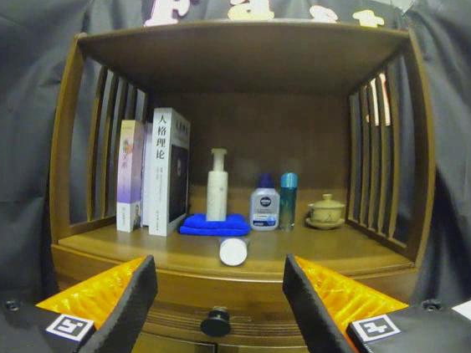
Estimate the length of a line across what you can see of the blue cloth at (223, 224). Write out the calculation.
Physical size ≈ 12.8 cm
Opposite edges: (181, 224), (248, 224)
Size in pixels = 248 - 181 = 67 px
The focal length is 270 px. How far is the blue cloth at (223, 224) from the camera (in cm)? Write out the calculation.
Depth = focal length * physical size / size in pixels = 270 * 12.8 / 67 = 51.6 cm
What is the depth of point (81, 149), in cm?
91.7
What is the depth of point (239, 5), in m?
1.431
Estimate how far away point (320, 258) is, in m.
0.367
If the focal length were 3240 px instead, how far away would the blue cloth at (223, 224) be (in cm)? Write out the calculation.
Depth = focal length * physical size / size in pixels = 3240 * 12.8 / 67 = 619.0 cm
